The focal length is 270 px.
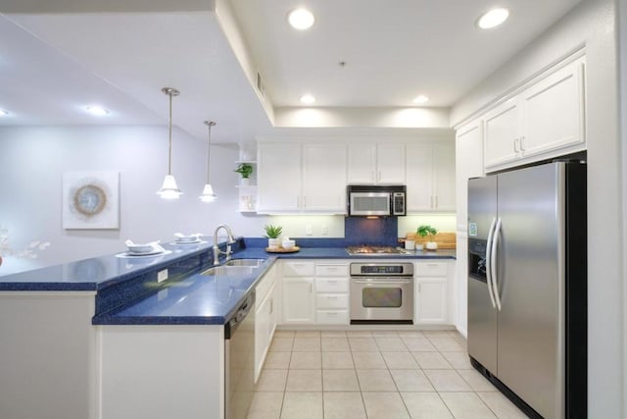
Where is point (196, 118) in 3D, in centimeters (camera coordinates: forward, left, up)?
(272, 118, 92)

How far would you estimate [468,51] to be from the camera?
2.05m

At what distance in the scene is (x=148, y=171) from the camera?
12.5 ft

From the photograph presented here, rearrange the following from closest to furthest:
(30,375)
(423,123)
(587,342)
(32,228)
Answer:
(30,375)
(587,342)
(423,123)
(32,228)

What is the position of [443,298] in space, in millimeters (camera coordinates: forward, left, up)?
(3098, -1493, -1026)

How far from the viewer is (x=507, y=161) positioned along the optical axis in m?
2.15

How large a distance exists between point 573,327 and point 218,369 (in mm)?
1954

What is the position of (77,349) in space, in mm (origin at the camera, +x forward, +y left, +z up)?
(1258, 1101, -654)

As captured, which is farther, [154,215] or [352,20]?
[154,215]

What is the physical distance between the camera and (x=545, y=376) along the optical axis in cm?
162

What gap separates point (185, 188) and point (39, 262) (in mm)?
2260

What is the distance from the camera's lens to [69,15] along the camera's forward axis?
4.25ft

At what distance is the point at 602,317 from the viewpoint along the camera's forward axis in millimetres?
1425

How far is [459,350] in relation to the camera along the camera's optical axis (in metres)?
2.68

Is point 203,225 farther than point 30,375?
Yes

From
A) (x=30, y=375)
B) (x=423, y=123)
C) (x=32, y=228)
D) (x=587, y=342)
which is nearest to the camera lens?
(x=30, y=375)

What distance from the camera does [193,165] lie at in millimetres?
3818

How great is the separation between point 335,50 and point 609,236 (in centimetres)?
201

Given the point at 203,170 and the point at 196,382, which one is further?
the point at 203,170

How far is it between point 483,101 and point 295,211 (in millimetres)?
2295

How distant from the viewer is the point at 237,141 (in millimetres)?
3678

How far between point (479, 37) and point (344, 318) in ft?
9.40

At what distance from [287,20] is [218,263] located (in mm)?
2097
